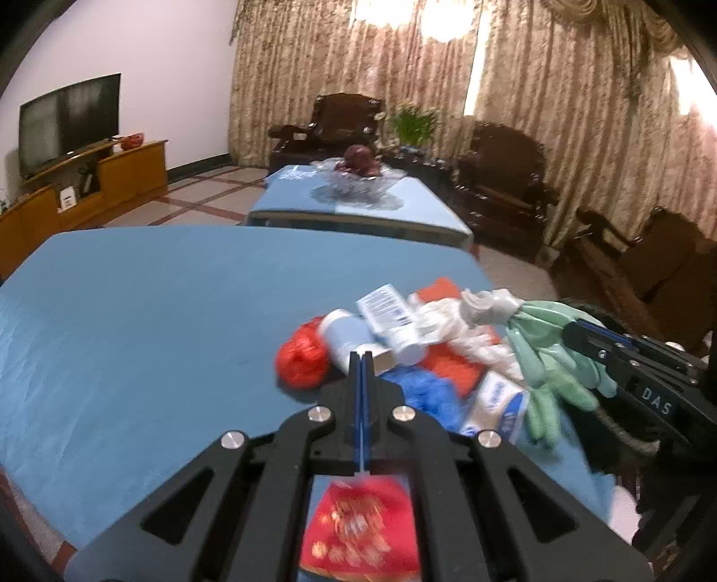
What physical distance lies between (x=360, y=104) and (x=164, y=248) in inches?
103.66

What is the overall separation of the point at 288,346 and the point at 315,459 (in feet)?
0.646

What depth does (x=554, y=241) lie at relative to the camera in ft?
7.754

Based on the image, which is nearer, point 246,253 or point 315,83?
point 246,253

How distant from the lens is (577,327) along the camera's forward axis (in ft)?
0.473

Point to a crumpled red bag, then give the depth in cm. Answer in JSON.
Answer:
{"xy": [303, 359], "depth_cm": 24.3}

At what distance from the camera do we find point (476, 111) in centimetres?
207.4

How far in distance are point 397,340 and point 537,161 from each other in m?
2.686

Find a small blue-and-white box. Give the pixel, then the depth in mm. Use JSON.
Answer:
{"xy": [496, 398], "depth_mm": 234}

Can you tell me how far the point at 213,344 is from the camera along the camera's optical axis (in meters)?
0.284

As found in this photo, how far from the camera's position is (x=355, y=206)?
0.701 m

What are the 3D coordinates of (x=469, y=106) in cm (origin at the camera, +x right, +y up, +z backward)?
(106.8, 182.5, -206.9)

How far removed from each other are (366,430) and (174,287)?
0.399 m

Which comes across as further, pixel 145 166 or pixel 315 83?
pixel 315 83

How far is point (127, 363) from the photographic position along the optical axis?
0.230 m

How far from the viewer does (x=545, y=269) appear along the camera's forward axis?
1.825 metres

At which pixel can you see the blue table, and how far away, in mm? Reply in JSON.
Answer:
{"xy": [134, 313], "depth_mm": 293}

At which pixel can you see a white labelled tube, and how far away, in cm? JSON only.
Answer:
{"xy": [390, 313], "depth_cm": 29.3}

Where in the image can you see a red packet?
[363,532]

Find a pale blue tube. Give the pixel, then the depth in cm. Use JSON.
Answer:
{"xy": [347, 336], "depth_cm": 25.5}

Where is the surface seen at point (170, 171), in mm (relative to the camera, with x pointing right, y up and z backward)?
(-2290, 1478, -2508)

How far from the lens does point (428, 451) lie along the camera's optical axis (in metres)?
0.061
